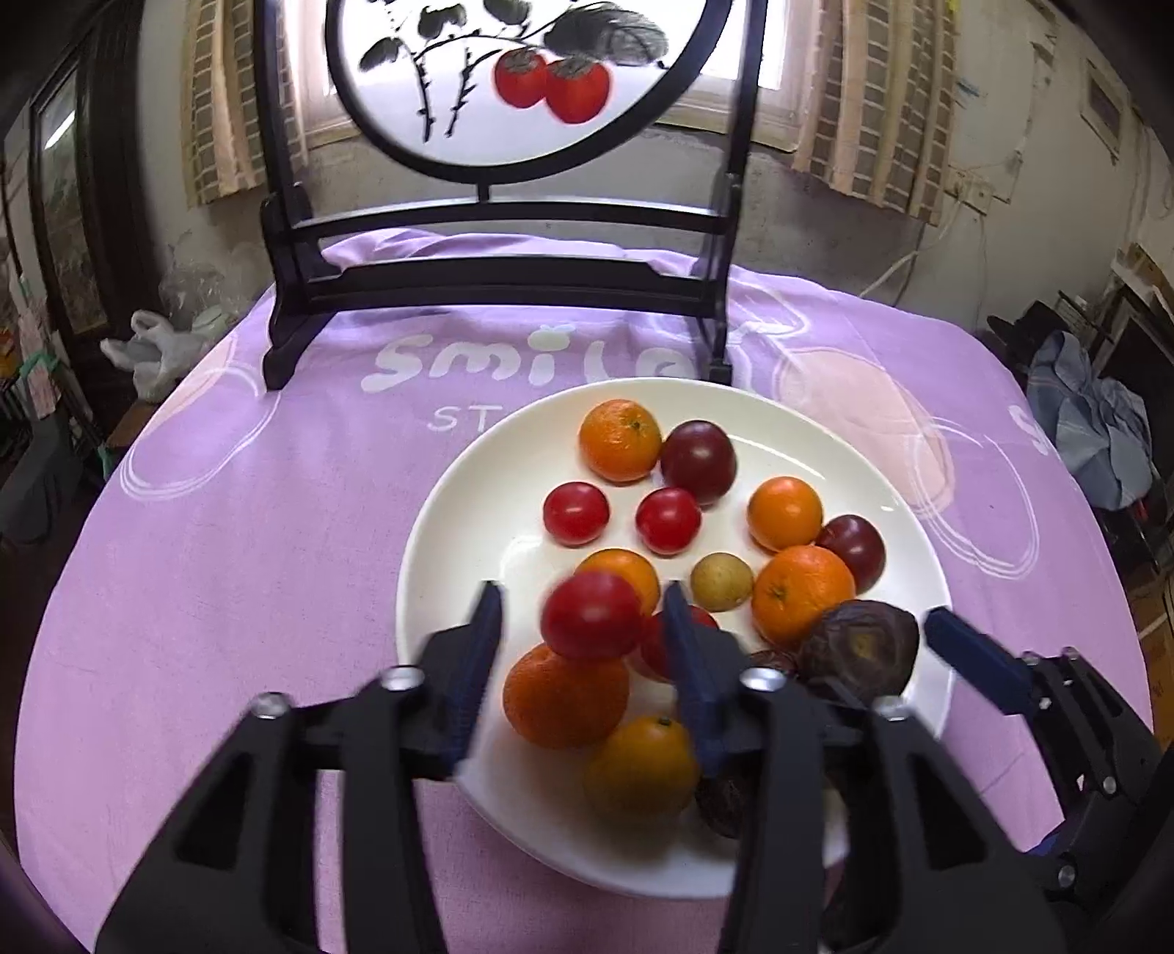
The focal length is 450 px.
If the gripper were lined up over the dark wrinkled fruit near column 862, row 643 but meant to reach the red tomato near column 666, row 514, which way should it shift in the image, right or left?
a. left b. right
a
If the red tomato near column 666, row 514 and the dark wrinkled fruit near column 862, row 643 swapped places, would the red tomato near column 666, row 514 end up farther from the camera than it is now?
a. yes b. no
b
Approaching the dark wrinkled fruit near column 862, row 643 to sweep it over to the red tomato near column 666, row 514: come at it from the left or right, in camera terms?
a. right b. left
a
